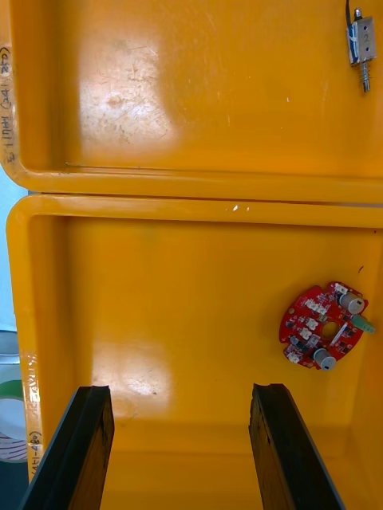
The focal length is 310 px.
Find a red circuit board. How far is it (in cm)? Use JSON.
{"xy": [303, 324], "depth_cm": 29.8}
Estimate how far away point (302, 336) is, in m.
0.30
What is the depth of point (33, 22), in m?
0.23
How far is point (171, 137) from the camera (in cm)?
27.5
